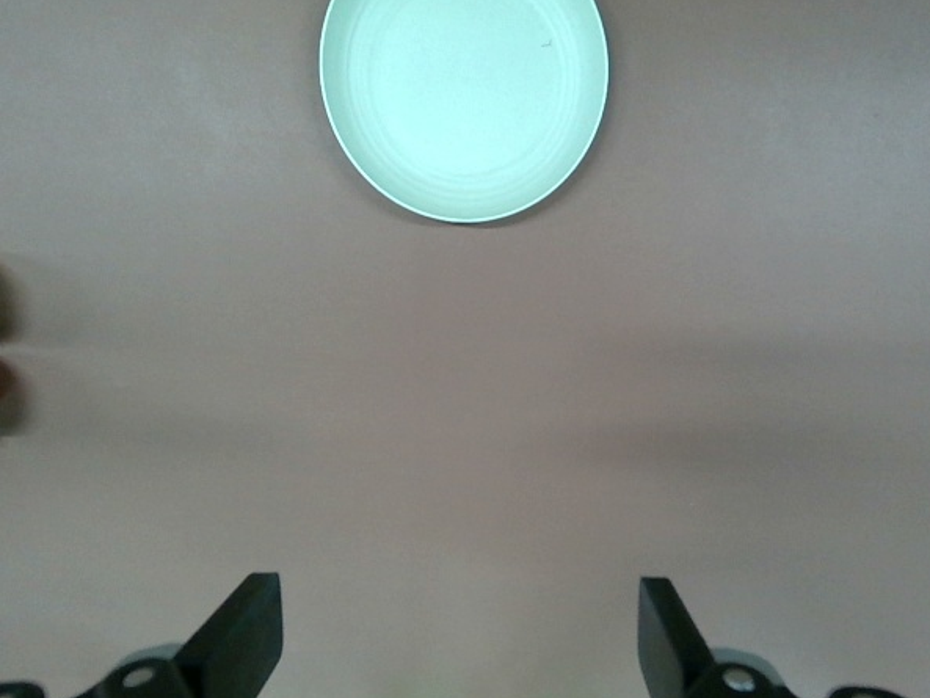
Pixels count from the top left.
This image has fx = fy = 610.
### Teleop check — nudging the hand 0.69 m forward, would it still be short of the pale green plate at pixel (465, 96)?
no

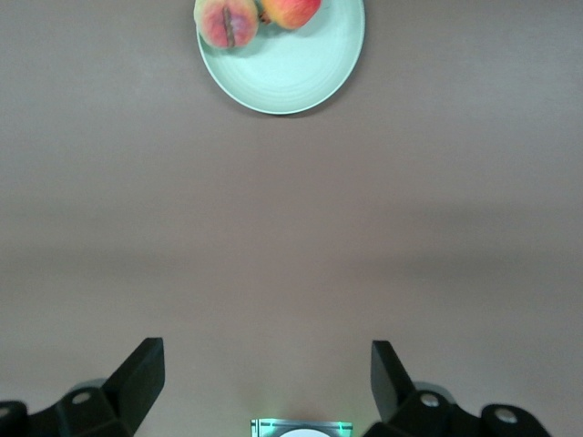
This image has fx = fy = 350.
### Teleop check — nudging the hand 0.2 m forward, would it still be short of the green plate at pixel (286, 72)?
yes

